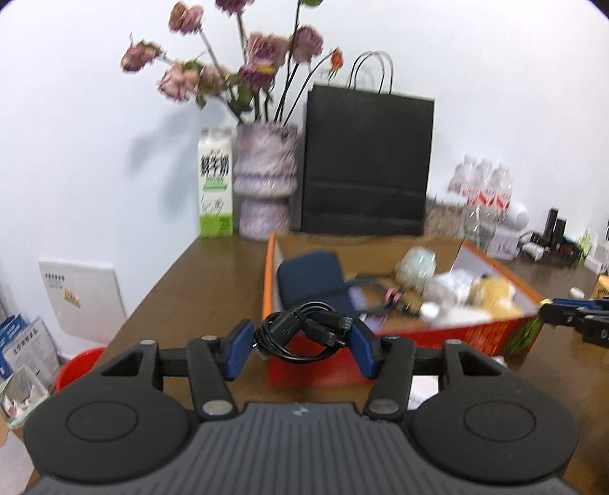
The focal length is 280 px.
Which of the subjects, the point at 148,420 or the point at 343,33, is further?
the point at 343,33

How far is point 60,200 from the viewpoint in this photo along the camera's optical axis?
66.6 centimetres

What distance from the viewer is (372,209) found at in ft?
1.873

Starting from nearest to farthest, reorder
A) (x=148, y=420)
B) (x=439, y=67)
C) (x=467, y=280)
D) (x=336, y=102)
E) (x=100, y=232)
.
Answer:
(x=148, y=420) < (x=467, y=280) < (x=336, y=102) < (x=439, y=67) < (x=100, y=232)

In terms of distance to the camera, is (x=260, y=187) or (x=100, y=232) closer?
(x=260, y=187)

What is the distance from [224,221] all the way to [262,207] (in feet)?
0.317

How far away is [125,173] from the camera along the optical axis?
0.648m

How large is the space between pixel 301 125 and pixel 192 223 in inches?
14.62

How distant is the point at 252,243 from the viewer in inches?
22.95

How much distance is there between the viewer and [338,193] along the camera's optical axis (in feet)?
1.834

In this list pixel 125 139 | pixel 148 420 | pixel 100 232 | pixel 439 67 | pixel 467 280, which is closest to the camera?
pixel 148 420

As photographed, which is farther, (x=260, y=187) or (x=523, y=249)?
(x=523, y=249)

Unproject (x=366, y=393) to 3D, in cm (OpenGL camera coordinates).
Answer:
(6.1, -13.0, -23.9)

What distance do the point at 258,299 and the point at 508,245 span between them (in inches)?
23.94

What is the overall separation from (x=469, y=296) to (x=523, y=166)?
610mm

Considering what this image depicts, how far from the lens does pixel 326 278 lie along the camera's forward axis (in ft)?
0.972

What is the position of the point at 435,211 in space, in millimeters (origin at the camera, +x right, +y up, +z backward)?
(293, 95, -572)

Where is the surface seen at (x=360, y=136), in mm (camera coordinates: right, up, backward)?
(116, 233, -519)

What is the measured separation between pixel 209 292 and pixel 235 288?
0.125 ft

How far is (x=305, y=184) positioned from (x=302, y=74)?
27.4cm

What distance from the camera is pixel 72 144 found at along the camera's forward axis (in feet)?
1.974

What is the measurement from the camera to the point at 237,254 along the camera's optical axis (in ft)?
1.737

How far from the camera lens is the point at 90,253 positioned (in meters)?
0.740
